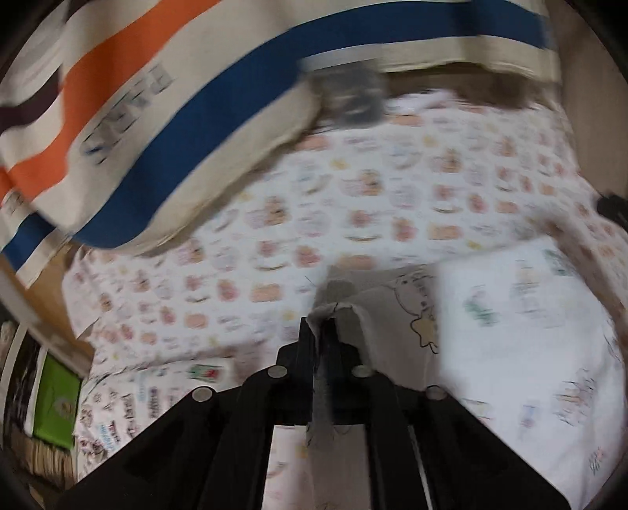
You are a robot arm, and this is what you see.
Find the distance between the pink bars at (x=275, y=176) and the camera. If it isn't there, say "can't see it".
can't see it
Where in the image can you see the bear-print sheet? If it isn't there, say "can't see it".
(x=353, y=204)
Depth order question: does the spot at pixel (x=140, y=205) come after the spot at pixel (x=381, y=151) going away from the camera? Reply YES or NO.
NO
